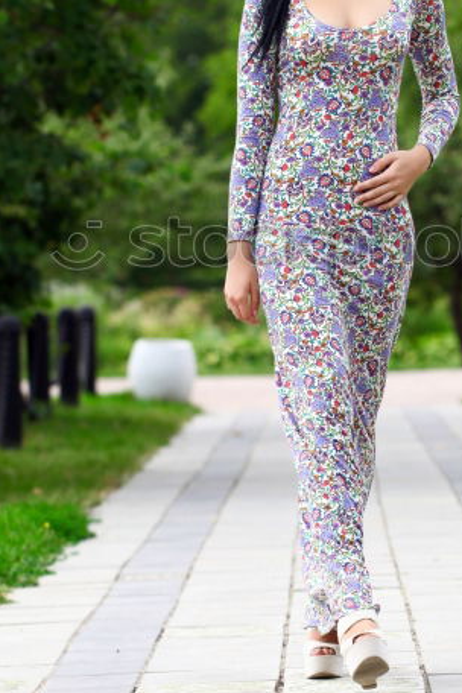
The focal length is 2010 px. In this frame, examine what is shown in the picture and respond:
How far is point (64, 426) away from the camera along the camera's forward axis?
54.2 ft

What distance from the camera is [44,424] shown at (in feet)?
54.7

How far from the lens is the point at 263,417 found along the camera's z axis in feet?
61.4

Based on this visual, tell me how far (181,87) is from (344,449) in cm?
6235

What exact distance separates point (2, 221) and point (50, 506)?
5.04m

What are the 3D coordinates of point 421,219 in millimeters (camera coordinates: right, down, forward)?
(3112, -2069, 32685)

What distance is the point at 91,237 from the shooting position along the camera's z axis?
24.1 meters

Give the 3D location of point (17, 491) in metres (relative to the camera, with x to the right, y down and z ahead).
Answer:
(-1.18, 0.80, 11.24)

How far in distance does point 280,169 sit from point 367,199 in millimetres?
267

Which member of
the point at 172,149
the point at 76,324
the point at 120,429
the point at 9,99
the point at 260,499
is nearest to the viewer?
the point at 260,499

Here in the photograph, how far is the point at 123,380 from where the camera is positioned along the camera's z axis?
2782 centimetres

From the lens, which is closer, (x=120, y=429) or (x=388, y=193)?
(x=388, y=193)

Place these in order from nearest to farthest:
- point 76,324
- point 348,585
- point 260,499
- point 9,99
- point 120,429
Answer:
point 348,585
point 260,499
point 9,99
point 120,429
point 76,324

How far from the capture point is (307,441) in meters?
5.55

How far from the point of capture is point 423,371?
28.1 metres

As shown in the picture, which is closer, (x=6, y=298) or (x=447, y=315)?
(x=6, y=298)

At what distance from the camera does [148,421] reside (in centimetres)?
1730

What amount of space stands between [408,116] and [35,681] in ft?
91.3

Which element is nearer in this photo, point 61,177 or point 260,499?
point 260,499

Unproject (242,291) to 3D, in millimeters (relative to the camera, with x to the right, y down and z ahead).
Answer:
(33, -159, 5764)

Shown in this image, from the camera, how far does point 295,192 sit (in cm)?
562

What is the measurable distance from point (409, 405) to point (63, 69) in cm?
738

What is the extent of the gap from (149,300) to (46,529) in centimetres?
2983
